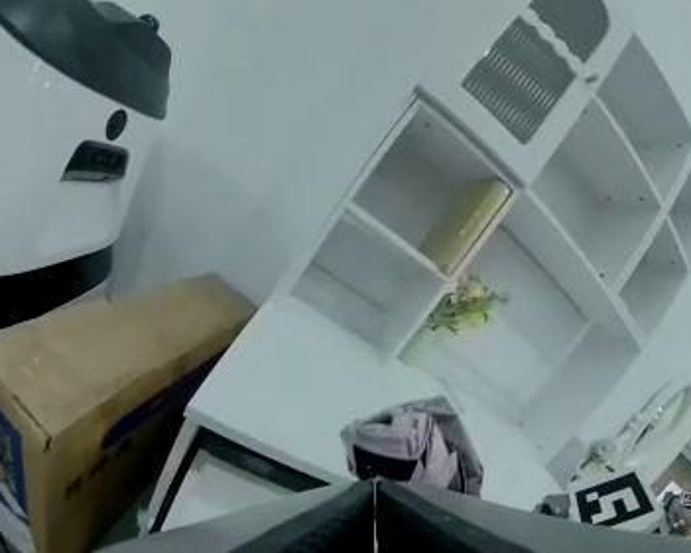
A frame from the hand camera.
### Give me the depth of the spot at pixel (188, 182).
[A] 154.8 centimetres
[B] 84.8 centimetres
B

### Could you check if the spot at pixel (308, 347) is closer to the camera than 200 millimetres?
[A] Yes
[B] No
B

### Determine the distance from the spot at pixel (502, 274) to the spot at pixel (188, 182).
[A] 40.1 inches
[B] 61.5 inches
A

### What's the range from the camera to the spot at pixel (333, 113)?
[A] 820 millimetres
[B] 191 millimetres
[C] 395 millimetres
A

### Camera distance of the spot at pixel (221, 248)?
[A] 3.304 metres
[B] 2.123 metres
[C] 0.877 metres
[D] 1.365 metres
C

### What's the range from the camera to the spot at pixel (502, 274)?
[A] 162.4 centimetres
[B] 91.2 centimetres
B

